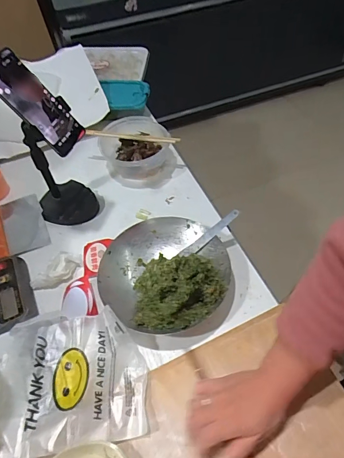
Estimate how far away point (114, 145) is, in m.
0.744
